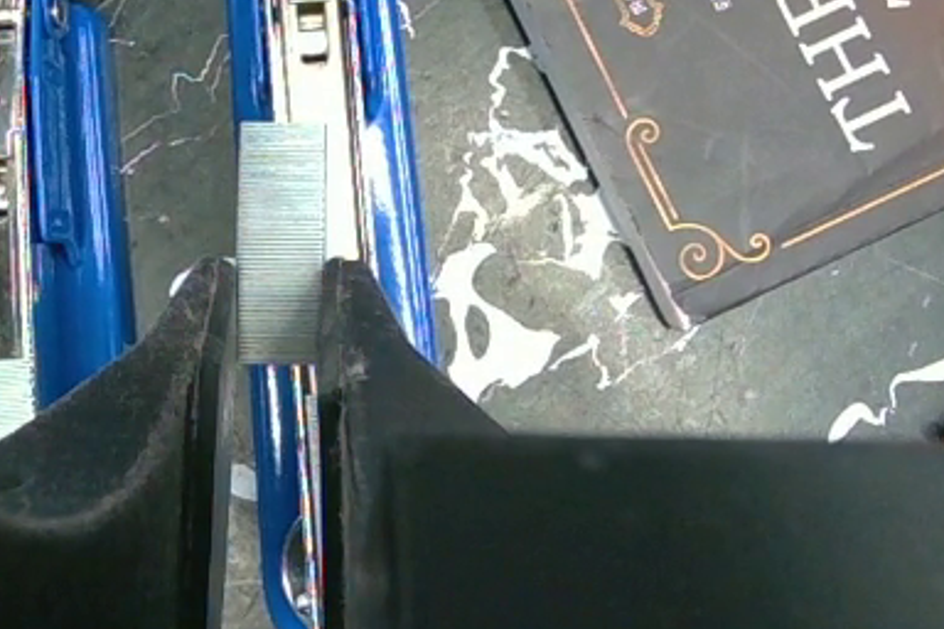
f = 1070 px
Prompt: how long is the thing, the grey staple strip at [281, 156]
Answer in a sentence.
Response: Lengthwise, the grey staple strip at [281, 156] comes in at around 3.5 cm.

Prompt: Say the depth of the blue stapler at [28, 217]. Answer in a sentence.
Response: The camera sees the blue stapler at [28, 217] at a depth of 18.1 cm.

Prompt: Please work out how wide the grey staple strip at [281, 156] is. Tell me briefly.
Response: The grey staple strip at [281, 156] measures 1.3 cm across.

Prompt: I'd like to know the distance between the grey staple strip at [281, 156] and the blue stapler at [28, 217]. Answer in a sentence.
Response: The distance of the grey staple strip at [281, 156] from the blue stapler at [28, 217] is about 5.1 cm.

Prompt: Give the depth of the grey staple strip at [281, 156] relative to the camera. Answer in a sentence.
Response: The depth of the grey staple strip at [281, 156] is 15.7 cm.

